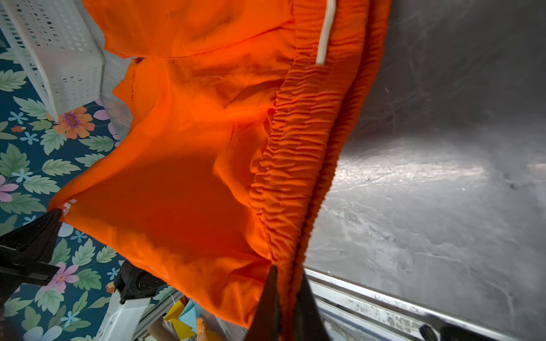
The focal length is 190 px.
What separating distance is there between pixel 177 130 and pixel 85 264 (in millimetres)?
663

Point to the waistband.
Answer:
(295,148)

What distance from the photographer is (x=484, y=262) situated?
13.2 centimetres

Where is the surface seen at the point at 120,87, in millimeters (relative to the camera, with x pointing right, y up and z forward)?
(-320, 141, 370)

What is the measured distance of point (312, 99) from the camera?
10.4 cm

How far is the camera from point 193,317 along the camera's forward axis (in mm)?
773

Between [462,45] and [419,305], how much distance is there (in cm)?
19.6

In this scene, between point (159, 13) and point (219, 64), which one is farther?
point (159, 13)

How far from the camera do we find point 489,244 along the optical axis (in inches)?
4.98

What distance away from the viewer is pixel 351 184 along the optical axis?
0.170 meters

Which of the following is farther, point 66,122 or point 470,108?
point 66,122

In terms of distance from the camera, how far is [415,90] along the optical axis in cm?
12.0

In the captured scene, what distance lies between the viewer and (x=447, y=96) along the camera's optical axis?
0.113 m

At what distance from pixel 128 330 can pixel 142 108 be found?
402 mm

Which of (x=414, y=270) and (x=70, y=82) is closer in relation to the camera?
(x=414, y=270)

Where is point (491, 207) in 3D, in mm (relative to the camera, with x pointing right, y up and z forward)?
(129, -25, 119)

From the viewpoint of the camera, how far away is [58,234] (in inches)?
21.35

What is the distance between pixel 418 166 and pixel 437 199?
0.085 feet
